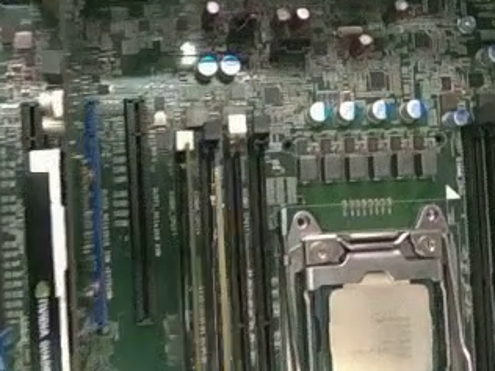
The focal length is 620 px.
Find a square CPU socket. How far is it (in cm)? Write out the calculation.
Location: (378, 327)
Endpoints: (329, 333), (433, 333)
Apparent span = 433 - 329 = 104 px
Actual span ~ 4.4 cm
Depth = focal length * actual span / apparent span = 620 * 4.4 / 104 = 26.2 cm
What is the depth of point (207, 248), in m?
0.254
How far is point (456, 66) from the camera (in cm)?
26.8
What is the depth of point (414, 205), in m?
0.264
